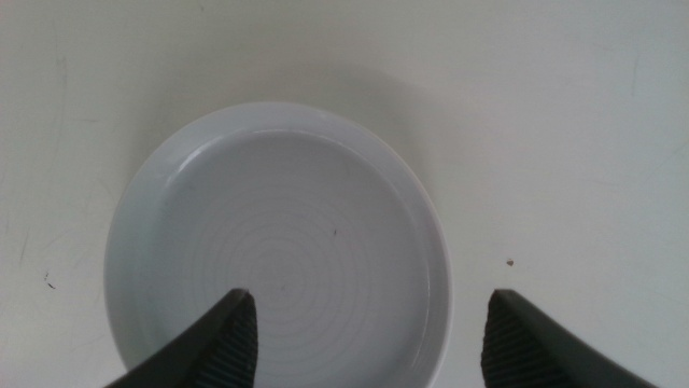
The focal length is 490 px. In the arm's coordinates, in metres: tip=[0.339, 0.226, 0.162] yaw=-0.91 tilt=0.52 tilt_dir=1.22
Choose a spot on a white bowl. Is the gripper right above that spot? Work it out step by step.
White bowl: pixel (276, 206)
Where the gripper would land: (432, 278)
Error right in the picture ≈ -0.079 m
Error up in the picture ≈ 0.035 m
Picture right, in the arm's axes = (cos(yaw), sin(yaw)) = (cos(-0.91), sin(-0.91)) = (0.614, -0.790)
Picture up, in the arm's axes = (-sin(yaw), cos(yaw)) = (0.790, 0.614)
Move = error right × picture right + error up × picture up = -0.079 × (0.614, -0.790) + 0.035 × (0.790, 0.614) = (-0.021, 0.084) m
Target = tip + move = (0.339, 0.226) + (-0.021, 0.084) = (0.318, 0.310) m
Length of the move = √((-0.021)² + 0.084²) = 0.087 m
Lined up (within 0.02 m)? 0.087 ≥ 0.02, so no
